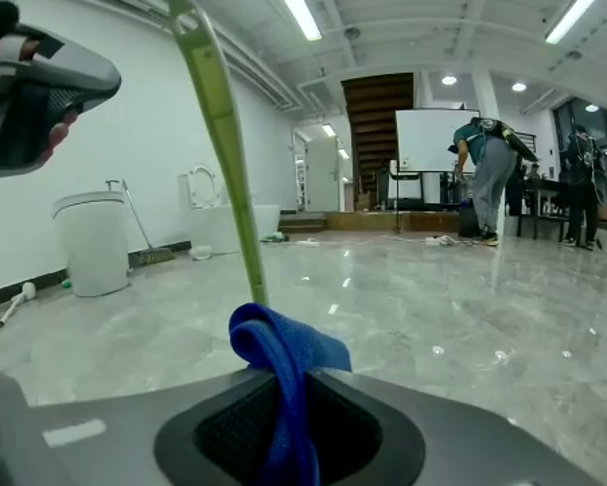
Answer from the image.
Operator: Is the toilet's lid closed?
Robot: No, it's raised.
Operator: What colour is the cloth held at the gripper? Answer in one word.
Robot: Blue
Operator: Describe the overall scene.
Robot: A large indoor room with white walls and a shiny, pale tiled floor is seen through a wide-angle camera, with a cloth held at the gripper in the foreground. A toilet, a white bin and a broom stand on the left. On the right, one person is bending over and another is standing, with a large white board and a wooden staircase behind.
Operator: how far the point at (218, 132) from point (364, 268)
Robot: 91.9 cm.
